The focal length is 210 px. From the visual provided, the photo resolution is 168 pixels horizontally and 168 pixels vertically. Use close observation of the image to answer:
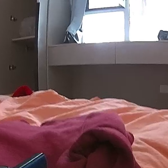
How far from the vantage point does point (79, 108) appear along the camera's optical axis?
2.316ft

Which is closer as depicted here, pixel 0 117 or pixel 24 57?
pixel 0 117

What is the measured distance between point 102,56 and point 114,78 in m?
0.520

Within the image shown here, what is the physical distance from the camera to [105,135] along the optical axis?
0.168 meters

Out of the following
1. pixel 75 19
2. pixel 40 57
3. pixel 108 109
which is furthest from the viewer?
pixel 75 19

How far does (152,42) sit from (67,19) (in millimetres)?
1120

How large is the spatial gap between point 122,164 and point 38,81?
6.042 feet

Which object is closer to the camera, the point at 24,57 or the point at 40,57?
the point at 40,57

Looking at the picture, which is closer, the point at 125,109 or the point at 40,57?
the point at 125,109

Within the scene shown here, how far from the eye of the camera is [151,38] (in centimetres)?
243.4

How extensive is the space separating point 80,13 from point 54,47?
566 millimetres

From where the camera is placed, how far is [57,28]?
2252 mm

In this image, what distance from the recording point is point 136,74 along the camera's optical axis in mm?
2295

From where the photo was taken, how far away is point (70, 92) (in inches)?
98.46

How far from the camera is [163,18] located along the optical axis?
93.25 inches

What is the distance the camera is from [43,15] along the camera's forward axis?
2.006 m

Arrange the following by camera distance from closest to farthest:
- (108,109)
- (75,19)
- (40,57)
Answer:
1. (108,109)
2. (40,57)
3. (75,19)

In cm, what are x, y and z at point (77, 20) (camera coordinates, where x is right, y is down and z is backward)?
(-8.5, -71.2, -234.0)

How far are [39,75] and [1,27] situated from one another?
2.533ft

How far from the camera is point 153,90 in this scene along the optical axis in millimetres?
2240

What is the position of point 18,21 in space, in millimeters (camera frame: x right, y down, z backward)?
(-794, -749, -2400)

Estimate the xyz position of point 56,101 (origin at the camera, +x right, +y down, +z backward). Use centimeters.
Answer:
(-11.1, 7.0, -86.3)

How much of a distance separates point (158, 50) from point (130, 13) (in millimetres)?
969
